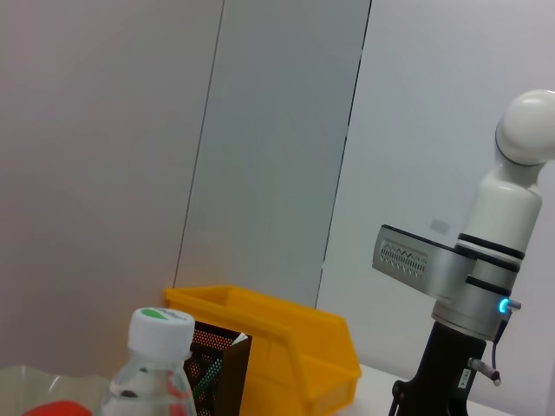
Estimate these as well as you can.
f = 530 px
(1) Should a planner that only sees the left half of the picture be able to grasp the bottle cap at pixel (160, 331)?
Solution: yes
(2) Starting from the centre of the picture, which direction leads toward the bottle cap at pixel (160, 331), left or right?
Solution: left
